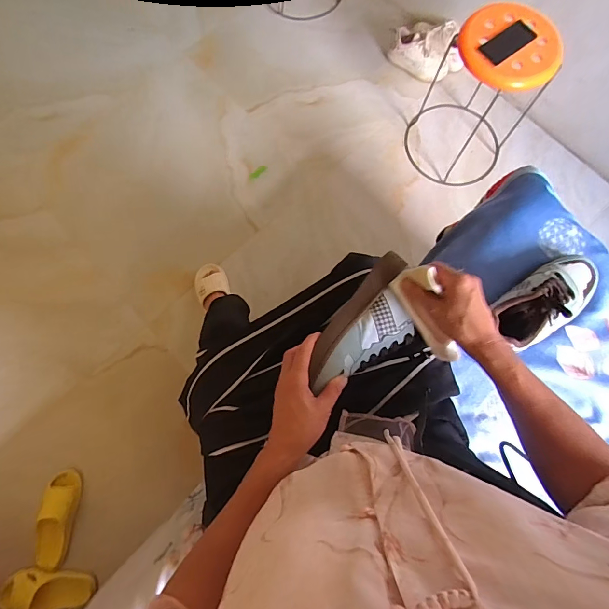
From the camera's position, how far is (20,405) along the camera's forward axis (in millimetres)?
1182

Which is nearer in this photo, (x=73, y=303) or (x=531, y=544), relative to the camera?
(x=531, y=544)

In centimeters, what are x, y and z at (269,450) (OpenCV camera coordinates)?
(-4.3, 17.8, 45.4)

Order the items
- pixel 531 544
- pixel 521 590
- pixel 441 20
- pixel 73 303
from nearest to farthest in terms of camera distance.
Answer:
pixel 521 590
pixel 531 544
pixel 73 303
pixel 441 20

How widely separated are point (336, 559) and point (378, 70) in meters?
1.700

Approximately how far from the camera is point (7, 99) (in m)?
1.444

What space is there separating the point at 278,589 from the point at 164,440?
42.35 inches

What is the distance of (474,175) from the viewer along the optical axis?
4.639ft

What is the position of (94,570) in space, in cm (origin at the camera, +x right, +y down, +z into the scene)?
(-61.3, 77.8, 108.8)

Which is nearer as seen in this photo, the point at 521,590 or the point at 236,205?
the point at 521,590

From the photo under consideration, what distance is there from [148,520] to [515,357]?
1.176 meters

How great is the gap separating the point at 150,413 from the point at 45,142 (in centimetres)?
108.0

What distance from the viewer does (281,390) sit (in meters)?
0.485

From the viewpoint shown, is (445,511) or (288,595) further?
(445,511)

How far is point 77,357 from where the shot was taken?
3.912ft

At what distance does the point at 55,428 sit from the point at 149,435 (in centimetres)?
28.4

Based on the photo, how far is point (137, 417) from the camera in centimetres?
120.5

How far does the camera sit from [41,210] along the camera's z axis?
1.331m

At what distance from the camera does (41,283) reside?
4.096 ft

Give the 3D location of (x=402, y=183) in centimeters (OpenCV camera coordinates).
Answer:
(37.1, -46.1, 141.4)

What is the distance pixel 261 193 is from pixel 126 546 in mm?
1225

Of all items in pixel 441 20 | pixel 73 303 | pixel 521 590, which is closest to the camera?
pixel 521 590

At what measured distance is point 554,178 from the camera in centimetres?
147.7
